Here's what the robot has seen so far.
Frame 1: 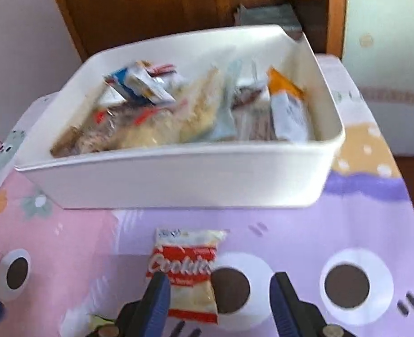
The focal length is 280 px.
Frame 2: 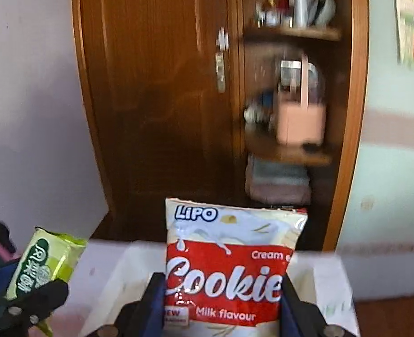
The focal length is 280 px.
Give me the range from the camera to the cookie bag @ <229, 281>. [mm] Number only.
106

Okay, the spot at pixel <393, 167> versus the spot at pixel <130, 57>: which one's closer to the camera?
spot at pixel <393, 167>

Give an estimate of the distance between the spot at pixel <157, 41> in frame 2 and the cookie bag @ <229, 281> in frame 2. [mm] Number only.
1435

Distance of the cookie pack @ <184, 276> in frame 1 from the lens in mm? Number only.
204

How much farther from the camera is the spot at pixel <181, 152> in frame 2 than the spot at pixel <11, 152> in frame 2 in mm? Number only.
613

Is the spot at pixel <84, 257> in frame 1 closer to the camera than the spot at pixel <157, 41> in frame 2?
yes

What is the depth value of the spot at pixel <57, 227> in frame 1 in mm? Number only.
282

